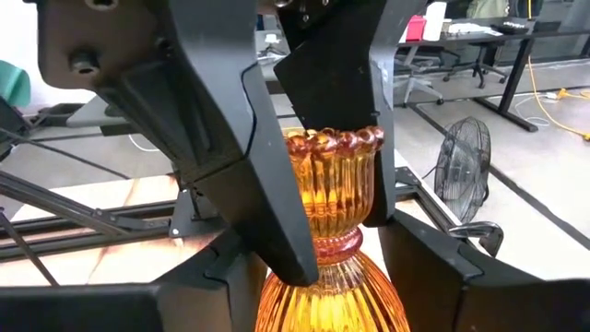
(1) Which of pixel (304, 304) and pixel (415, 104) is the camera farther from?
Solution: Pixel (415, 104).
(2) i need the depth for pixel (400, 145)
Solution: 2.35 meters.
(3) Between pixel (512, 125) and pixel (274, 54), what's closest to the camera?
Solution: Pixel (274, 54).
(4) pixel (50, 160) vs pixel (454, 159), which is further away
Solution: Pixel (50, 160).
